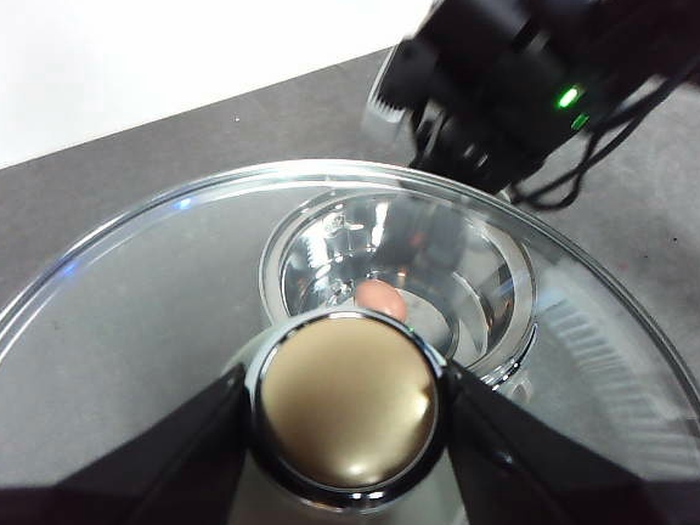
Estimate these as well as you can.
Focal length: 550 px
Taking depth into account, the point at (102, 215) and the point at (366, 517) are 67.3 cm apart.
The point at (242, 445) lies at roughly 11.5 cm from the camera.
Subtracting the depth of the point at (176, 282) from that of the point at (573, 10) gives -35.5 cm.
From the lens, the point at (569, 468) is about 8.2 cm away.
